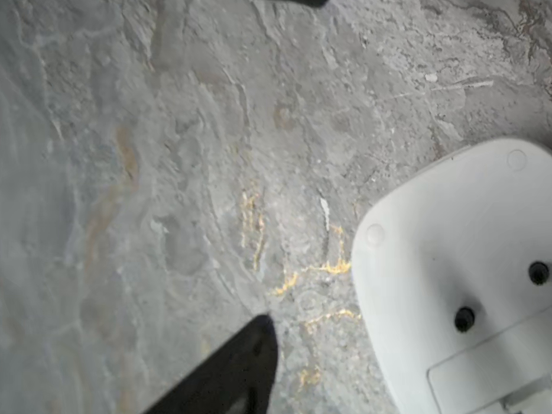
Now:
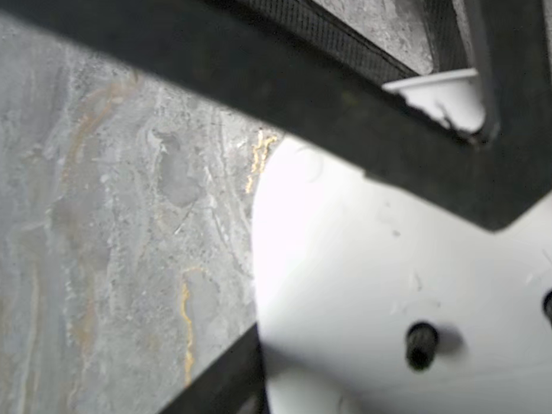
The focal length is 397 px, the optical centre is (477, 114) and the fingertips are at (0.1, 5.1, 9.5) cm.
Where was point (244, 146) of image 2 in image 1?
[233, 208]
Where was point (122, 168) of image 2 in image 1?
[133, 257]
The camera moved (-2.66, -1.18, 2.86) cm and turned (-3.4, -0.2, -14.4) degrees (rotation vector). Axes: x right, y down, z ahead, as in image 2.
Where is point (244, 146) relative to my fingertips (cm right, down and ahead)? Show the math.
Same point in image 1: (233, 208)
Lens distortion: small, but non-square pixels can throw off triangulation
Depth ≈ 16.9 cm
Right of the camera = (x - centre x) * depth / focal length = (244 - 477) * 16.9 / 397 = -9.9 cm
Down from the camera = (y - centre y) * depth / focal length = (146 - 114) * 16.9 / 397 = 1.4 cm
Offset = (right, down, depth) - fingertips = (-9.9, 1.4, 16.9) - (0.1, 5.1, 9.5) = (-10.0, -3.7, 7.4) cm
If I closed now, would that point be between the fingertips? no
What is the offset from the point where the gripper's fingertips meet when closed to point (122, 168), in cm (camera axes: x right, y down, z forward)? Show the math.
Same point in image 1: (133, 257)
Lens distortion: small, but non-square pixels can throw off triangulation
Depth ≈ 17.3 cm
Right of the camera ≈ -15.5 cm
Down from the camera ≈ 2.2 cm
Offset = (right, down, depth) - fingertips = (-15.5, 2.2, 17.3) - (0.1, 5.1, 9.5) = (-15.6, -2.9, 7.8) cm
If I closed now, would that point be between the fingertips? no
